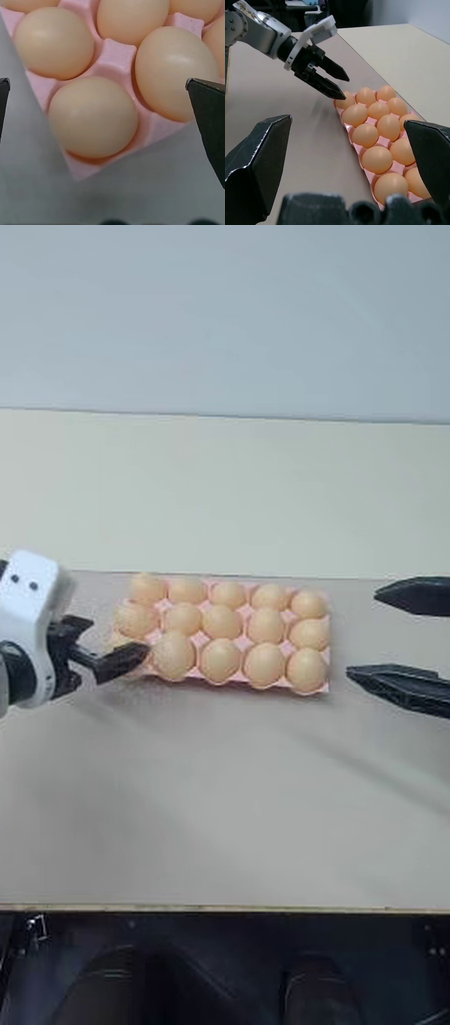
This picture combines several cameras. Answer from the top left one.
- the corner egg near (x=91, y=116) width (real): 4 centimetres
